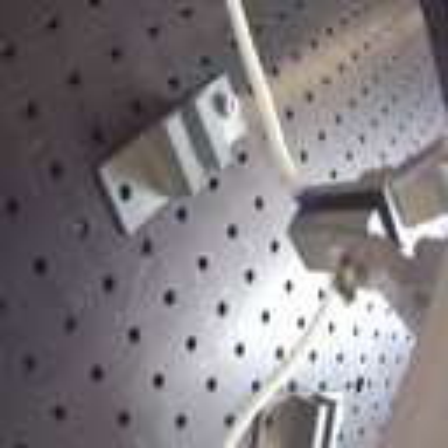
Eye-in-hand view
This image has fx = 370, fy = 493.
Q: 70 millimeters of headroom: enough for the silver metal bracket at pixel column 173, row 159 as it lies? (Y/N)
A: Y.
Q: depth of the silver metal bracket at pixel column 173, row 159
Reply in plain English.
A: The silver metal bracket at pixel column 173, row 159 appears at a camera distance of 168 millimeters.
